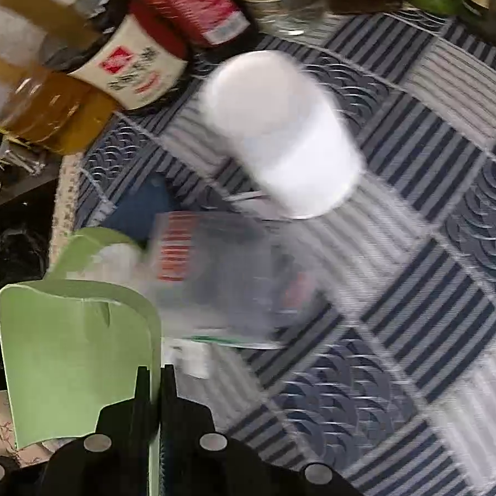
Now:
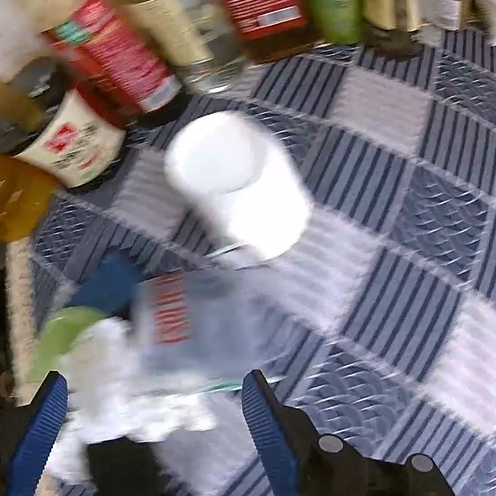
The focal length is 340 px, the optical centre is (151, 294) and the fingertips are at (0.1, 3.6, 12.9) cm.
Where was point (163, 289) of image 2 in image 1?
[175, 224]
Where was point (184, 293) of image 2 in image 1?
[194, 233]
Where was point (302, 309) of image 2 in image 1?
[327, 279]
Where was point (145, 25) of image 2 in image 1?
out of view
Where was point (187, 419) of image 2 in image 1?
[181, 361]
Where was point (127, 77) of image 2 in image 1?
[189, 7]
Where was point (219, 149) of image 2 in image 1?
[255, 90]
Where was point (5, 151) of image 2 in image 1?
[60, 68]
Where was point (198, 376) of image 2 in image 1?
[189, 321]
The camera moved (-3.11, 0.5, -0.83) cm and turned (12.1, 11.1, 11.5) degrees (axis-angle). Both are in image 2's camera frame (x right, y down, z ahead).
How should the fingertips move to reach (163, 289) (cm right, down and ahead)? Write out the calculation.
Match in image 1: (175, 224)
Lens distortion: small
Without the rotation = (175, 224) rotated by (-12.1, -11.1, -11.5) degrees = (102, 300)
Disparity in x = 102 - 163 = -61 px
Pixels from centre = 102 - 151 = -49 px
Depth = (focal length × move right - pixels from centre × move ahead) / disparity = (340 × (-3.11) - (-49) × (-0.83)) / (-61) = (-1057.4 - 40.67) / (-61) = -1098.07 / (-61) = 18.0 cm
Right of the camera = (x - centre x) × depth / focal length = (163 - 151) × 18.0 / 340 = 0.6 cm
Down from the camera = (y - centre y) × depth / focal length = (289 - 294) × 18.0 / 340 = -0.3 cm
From the fingertips = (right, down, depth) - fingertips = (0.6, -0.3, 18.0) - (0.1, 3.6, 12.9) = (0.5, -3.9, 5.1) cm
Between the fingers? no
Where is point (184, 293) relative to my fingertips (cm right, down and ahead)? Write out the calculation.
Match in image 1: (194, 233)
Lens distortion: small
Without the rotation = (194, 233) rotated by (-12.1, -11.1, -11.5) degrees = (122, 305)
Disparity in x = 122 - 184 = -62 px
Pixels from centre = 122 - 151 = -29 px
Depth = (focal length × move right - pixels from centre × move ahead) / disparity = (340 × (-3.11) - (-29) × (-0.83)) / (-62) = (-1057.4 - 24.07) / (-62) = -1081.47 / (-62) = 17.4 cm
Right of the camera = (x - centre x) × depth / focal length = (184 - 151) × 17.4 / 340 = 1.7 cm
Down from the camera = (y - centre y) × depth / focal length = (293 - 294) × 17.4 / 340 = -0.1 cm
From the fingertips = (right, down, depth) - fingertips = (1.7, -0.1, 17.4) - (0.1, 3.6, 12.9) = (1.6, -3.7, 4.5) cm
Between the fingers? no
